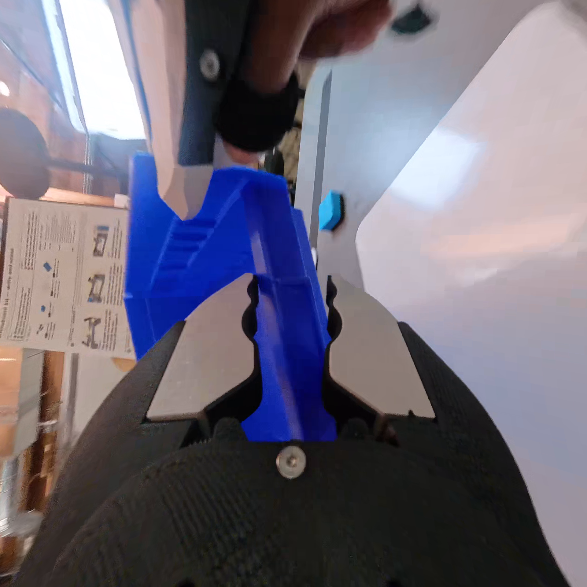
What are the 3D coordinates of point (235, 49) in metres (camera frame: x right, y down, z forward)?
(-0.016, -0.065, 0.066)

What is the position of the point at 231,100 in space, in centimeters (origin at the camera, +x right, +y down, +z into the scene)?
(-2.1, -6.6, 8.4)

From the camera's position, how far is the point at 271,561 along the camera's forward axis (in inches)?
1.51

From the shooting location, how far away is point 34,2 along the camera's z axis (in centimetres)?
305.9

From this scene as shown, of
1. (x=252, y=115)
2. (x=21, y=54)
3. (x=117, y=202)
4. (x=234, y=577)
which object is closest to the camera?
(x=234, y=577)

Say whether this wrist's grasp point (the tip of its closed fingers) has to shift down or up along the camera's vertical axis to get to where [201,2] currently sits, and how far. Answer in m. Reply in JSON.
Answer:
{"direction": "up", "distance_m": 0.059}

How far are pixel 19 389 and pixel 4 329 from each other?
299.7cm

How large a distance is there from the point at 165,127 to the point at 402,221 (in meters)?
0.24

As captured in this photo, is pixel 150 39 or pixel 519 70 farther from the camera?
pixel 519 70

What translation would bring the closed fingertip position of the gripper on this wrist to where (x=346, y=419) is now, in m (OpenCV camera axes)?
(0.016, 0.045, -0.073)

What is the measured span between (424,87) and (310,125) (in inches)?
16.53

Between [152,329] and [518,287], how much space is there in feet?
1.18

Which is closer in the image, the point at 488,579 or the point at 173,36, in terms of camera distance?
the point at 488,579

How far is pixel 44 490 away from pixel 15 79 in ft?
16.69

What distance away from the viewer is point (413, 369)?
7.5cm

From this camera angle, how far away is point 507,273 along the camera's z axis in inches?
6.41

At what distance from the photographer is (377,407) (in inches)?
2.53

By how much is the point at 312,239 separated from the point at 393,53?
29.3 cm

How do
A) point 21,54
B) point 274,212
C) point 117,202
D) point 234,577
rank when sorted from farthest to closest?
point 21,54, point 117,202, point 274,212, point 234,577

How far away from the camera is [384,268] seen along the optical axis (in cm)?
28.5

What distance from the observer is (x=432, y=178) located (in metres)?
0.23

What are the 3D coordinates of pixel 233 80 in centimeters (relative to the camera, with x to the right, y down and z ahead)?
(-2.0, -7.0, 8.0)

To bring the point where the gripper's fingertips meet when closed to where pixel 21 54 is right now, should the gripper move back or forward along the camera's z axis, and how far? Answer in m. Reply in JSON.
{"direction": "forward", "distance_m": 2.760}

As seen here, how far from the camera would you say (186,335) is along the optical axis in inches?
3.41

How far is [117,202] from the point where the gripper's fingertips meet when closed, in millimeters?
2838

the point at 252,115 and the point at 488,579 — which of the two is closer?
the point at 488,579

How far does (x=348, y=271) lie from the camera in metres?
0.36
